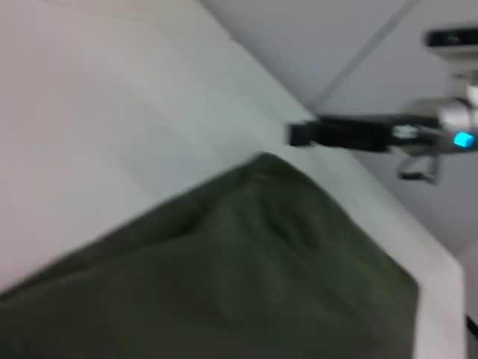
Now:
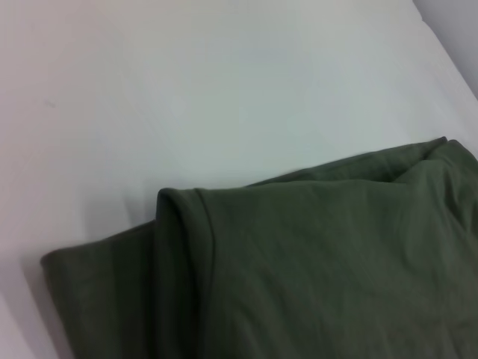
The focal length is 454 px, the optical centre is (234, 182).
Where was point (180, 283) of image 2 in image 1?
out of view
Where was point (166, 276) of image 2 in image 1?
out of view
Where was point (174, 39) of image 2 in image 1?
out of view
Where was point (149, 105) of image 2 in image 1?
out of view
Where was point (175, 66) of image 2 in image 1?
out of view
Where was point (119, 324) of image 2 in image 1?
out of view
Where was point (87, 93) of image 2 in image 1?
out of view
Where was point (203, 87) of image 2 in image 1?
out of view
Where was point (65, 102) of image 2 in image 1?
out of view
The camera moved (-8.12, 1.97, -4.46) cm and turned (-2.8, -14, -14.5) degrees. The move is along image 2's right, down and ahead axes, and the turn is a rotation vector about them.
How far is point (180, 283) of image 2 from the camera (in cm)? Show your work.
Match in image 1: out of view, so can't triangulate
Depth by eye ≈ 19.8 cm
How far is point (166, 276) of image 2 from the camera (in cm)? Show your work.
Match in image 1: out of view, so can't triangulate
Depth by eye ≈ 19.7 cm
